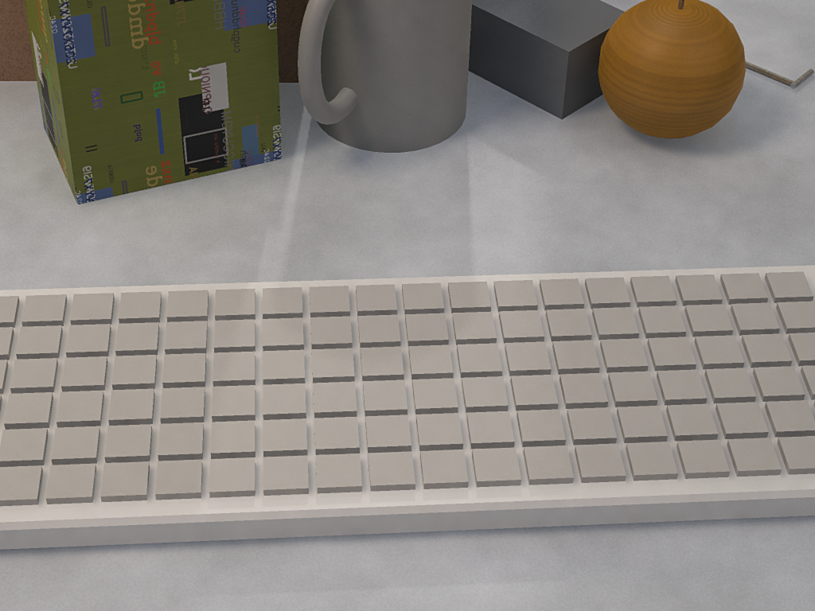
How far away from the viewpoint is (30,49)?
2.528 ft

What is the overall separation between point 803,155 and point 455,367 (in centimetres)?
23.9

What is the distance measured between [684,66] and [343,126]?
0.161 metres

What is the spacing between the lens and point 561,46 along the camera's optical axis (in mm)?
744

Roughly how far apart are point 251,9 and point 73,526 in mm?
249

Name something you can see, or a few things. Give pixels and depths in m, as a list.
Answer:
- block (541, 49): 0.753 m
- hex key (778, 77): 0.795 m

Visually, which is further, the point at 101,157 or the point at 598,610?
the point at 101,157

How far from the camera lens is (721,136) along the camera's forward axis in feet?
2.487

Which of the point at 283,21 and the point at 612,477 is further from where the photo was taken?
the point at 283,21

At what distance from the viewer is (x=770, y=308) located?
25.01 inches

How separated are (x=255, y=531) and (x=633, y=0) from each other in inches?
16.86

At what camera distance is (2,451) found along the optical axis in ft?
1.856

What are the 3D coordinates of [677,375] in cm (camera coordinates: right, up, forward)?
(10.4, -2.7, 60.4)

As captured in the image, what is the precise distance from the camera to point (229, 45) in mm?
685

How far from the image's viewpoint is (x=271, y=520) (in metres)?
0.551

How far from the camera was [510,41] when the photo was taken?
76.6 centimetres

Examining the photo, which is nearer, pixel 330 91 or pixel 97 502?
pixel 97 502

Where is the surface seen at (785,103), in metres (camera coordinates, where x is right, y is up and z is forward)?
(0.189, 0.101, 0.781)
